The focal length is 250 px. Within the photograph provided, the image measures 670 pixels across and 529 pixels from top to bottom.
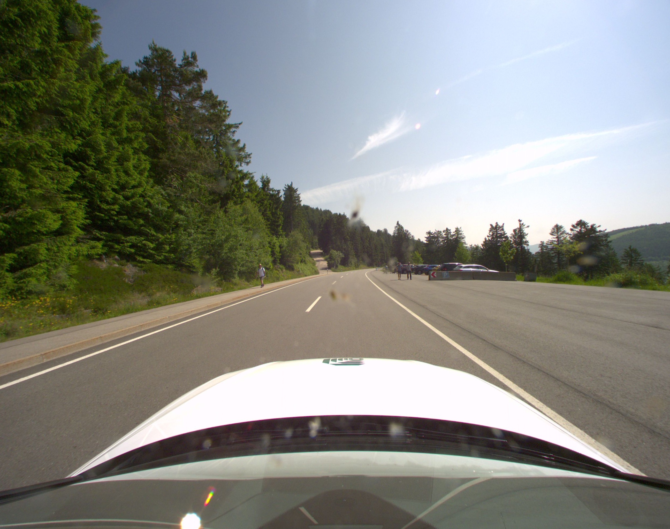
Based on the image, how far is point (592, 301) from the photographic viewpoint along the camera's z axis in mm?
9353

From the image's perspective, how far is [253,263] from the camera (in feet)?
70.8

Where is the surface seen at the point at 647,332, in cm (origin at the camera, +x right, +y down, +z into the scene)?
(650, 144, 529)

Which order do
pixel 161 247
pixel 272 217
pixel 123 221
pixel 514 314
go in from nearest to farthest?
pixel 514 314 → pixel 123 221 → pixel 161 247 → pixel 272 217

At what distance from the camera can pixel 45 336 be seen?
5806 mm

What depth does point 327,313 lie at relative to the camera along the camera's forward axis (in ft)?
26.0

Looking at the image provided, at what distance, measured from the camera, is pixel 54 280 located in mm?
8910

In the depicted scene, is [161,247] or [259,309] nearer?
[259,309]

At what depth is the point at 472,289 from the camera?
14127mm

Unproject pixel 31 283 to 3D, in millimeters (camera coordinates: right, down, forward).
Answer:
(-9455, 626, 7693)

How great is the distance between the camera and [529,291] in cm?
1283

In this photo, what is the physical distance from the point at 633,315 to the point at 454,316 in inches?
191

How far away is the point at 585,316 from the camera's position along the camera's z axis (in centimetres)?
696

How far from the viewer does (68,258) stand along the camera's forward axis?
9.19 meters

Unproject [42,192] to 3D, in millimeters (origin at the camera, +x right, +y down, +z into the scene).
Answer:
(-9589, -2232, 8079)

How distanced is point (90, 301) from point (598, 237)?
99208 mm

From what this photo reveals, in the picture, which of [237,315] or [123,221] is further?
[123,221]

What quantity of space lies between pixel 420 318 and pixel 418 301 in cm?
335

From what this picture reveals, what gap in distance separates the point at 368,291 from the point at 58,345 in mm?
11684

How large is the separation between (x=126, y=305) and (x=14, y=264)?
316cm

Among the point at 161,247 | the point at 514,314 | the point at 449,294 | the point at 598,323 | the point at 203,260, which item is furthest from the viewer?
the point at 203,260

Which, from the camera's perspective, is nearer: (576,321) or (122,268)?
(576,321)

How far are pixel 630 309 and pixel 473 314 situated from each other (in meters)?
5.00
